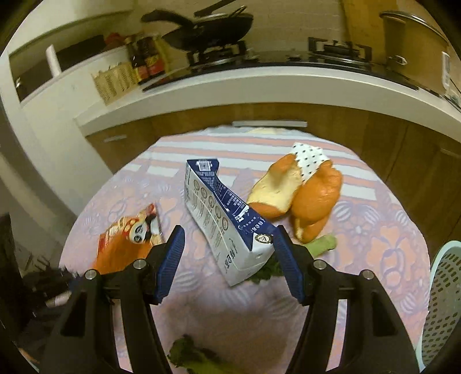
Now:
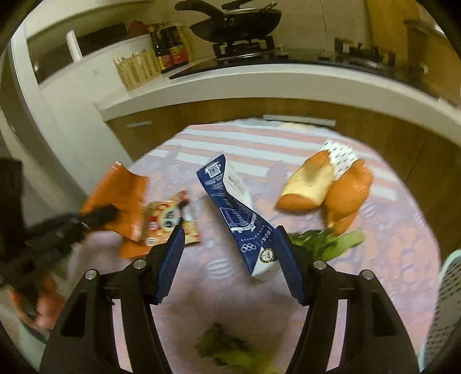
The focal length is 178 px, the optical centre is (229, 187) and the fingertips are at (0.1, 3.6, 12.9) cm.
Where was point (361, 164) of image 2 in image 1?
[329, 165]
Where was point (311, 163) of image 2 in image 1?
[275, 169]
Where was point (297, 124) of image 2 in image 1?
[267, 128]
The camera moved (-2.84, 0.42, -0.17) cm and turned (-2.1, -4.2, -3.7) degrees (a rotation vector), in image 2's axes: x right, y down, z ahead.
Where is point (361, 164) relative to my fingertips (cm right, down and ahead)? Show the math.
In image 1: (329, 165)
Lens distortion: too large to triangulate
Estimated depth ~ 14.9 cm
Right of the camera ~ 14.0 cm
Down from the camera ~ -2.5 cm
Offset = (right, down, depth) - fingertips = (14.0, -2.5, 14.9) - (0.1, 3.6, 12.9) = (13.9, -6.1, 2.0) cm
Between the fingers? no
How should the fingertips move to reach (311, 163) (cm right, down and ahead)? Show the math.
In image 1: (275, 169)
Lens distortion: too large to triangulate
Estimated depth ~ 18.9 cm
Right of the camera ~ 9.4 cm
Down from the camera ~ -2.7 cm
Offset = (right, down, depth) - fingertips = (9.4, -2.7, 18.9) - (0.1, 3.6, 12.9) = (9.3, -6.3, 6.0) cm
Between the fingers? no
